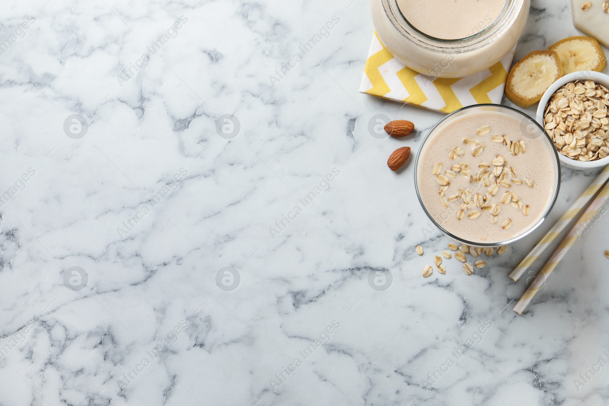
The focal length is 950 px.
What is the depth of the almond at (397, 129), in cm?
71.9
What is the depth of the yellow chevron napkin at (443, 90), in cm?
71.5
